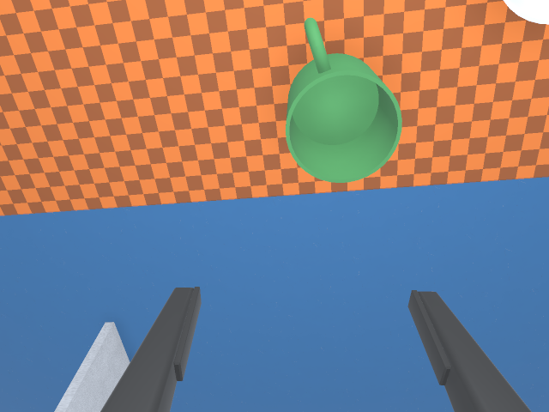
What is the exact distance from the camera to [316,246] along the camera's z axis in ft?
4.307

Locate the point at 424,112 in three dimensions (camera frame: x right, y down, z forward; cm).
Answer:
(14.2, -8.8, 38.2)

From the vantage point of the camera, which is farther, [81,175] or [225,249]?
[225,249]

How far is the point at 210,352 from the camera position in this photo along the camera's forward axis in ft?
5.163

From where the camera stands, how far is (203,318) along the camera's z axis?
58.68 inches

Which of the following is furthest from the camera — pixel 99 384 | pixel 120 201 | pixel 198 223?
pixel 99 384

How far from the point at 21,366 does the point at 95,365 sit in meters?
0.541

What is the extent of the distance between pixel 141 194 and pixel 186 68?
14.7 centimetres

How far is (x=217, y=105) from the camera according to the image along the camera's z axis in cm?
38.9

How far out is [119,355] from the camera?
1.540 m

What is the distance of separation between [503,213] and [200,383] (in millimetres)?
1305

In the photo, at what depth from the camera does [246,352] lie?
1564 mm

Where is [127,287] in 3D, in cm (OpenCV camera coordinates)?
(-52.5, 29.3, 143.7)

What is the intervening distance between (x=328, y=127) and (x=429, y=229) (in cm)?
98.5

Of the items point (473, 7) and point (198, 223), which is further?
point (198, 223)

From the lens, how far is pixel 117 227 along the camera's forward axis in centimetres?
131.4

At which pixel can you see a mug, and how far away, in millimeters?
[340,116], 384 millimeters

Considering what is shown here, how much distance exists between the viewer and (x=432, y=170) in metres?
0.410
